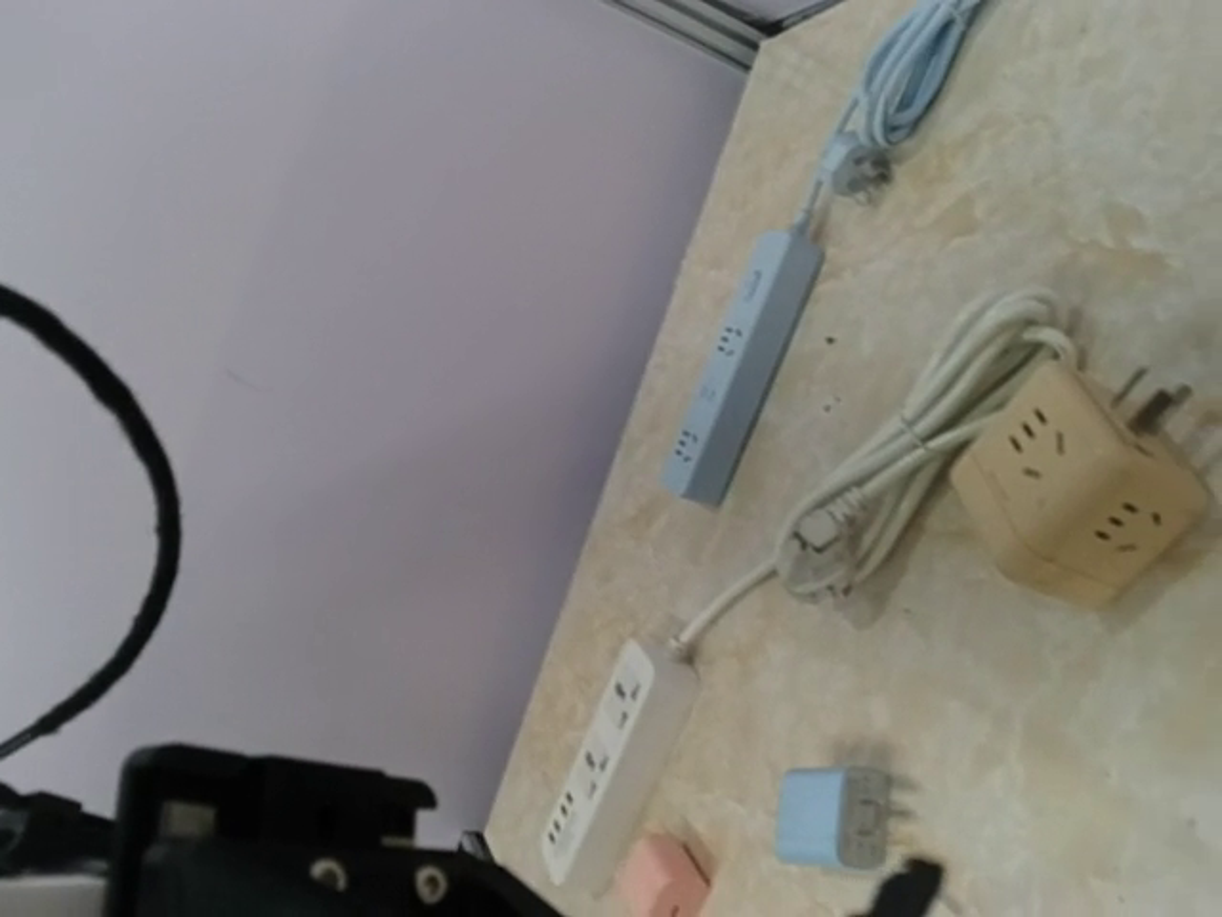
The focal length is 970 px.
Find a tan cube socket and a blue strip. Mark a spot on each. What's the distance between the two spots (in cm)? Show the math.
Tan cube socket: at (1079, 488), depth: about 28.0 cm
Blue strip: at (745, 363), depth: about 57.6 cm
Offset in the image plane: about 8.9 cm
Depth offset = 57.6 - 28.0 = 29.6 cm
Distance = sqrt(offset in the image plane^2 + depth offset^2) = sqrt(8.9^2 + 29.6^2) = 30.9 cm
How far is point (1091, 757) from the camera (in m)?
0.304
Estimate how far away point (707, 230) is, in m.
0.754
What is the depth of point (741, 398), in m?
0.581
